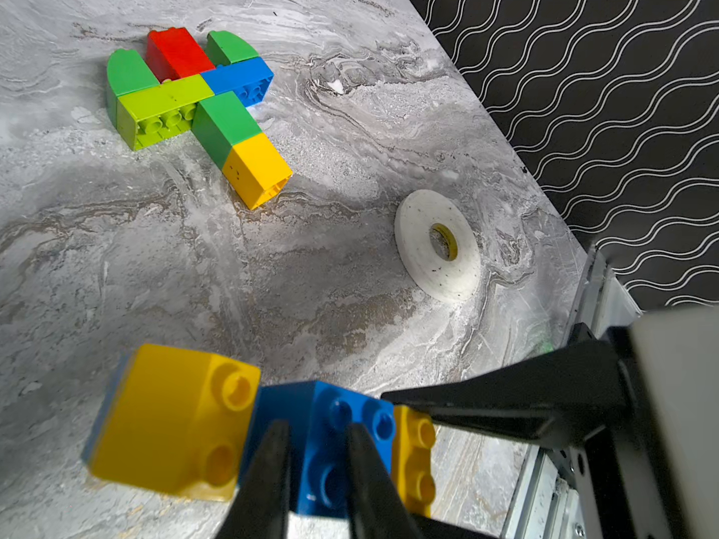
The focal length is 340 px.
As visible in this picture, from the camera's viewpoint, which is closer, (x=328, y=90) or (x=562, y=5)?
(x=328, y=90)

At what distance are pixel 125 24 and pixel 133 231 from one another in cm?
17.2

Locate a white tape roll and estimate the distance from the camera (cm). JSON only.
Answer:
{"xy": [439, 245], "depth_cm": 38.1}

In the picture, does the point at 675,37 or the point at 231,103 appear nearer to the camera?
the point at 231,103

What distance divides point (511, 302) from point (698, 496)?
355 millimetres

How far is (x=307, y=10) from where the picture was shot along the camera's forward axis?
1.271 feet

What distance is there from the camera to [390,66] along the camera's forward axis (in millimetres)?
454

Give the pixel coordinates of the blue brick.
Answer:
(368, 422)

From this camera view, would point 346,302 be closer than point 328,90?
Yes

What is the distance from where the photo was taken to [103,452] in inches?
3.36

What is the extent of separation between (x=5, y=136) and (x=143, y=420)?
0.690ft

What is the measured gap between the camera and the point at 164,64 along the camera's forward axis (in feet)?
0.740

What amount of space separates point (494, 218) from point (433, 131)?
0.453 feet

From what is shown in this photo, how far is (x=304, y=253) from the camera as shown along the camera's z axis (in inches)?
10.94

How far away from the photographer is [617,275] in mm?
646

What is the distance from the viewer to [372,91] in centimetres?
41.0

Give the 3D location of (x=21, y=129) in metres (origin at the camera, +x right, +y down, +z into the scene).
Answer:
(-0.209, -0.080, 0.181)

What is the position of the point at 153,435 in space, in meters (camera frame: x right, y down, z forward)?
(-0.055, 0.041, 0.085)

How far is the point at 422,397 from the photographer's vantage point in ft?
0.443
